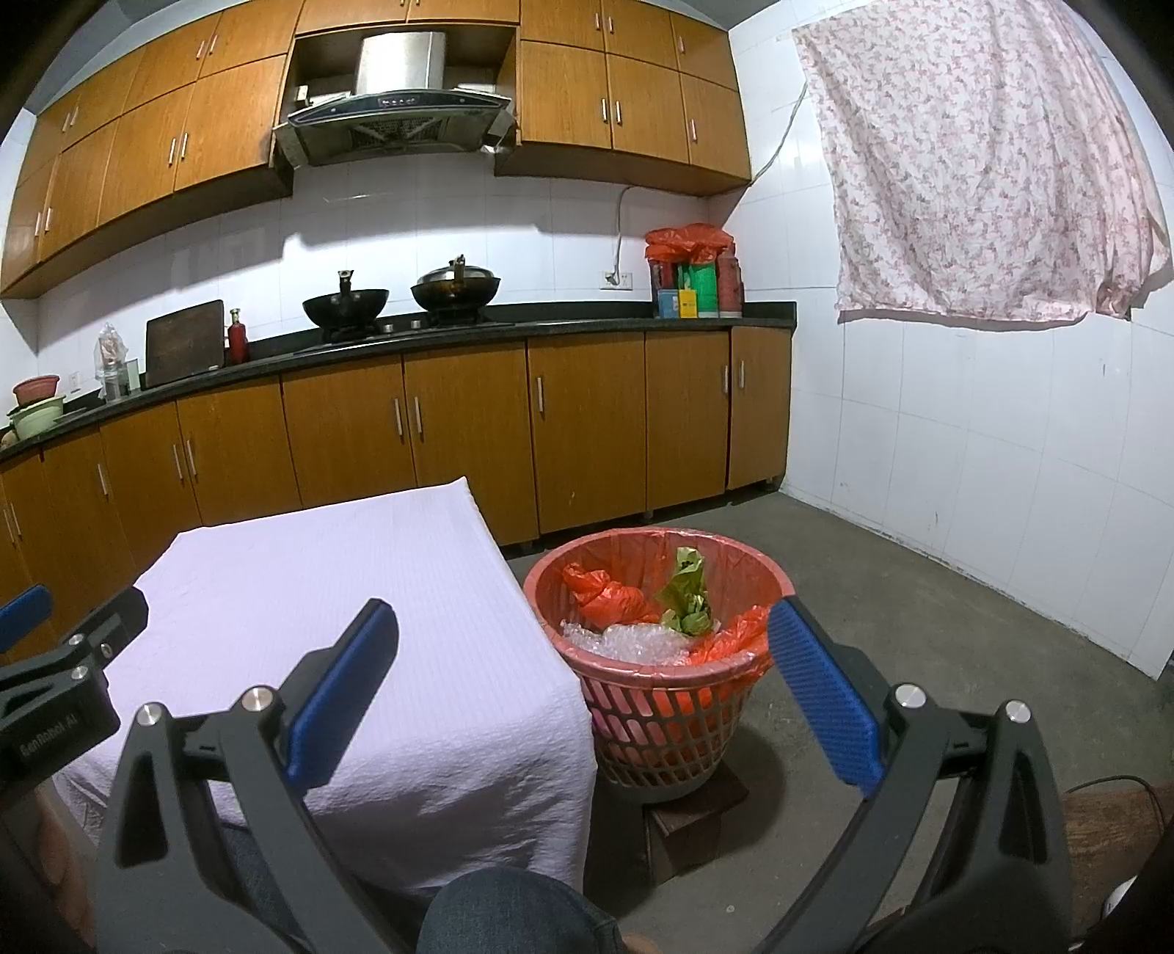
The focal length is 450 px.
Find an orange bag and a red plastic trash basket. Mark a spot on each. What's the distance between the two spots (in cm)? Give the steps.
Orange bag: pixel (605, 601), depth ≈ 49.3 cm
Red plastic trash basket: pixel (666, 723), depth ≈ 35.9 cm
Difference across the image ≈ 9.8 cm
Depth difference = 49.3 - 35.9 = 13.4 cm
Total distance = √(difference across the image² + depth difference²) = √(9.8² + 13.4²) = 16.6 cm
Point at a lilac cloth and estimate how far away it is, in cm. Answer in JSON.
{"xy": [467, 766], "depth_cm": 25.7}
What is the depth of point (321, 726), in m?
0.07
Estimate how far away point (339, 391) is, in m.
1.14
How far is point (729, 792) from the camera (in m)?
0.44
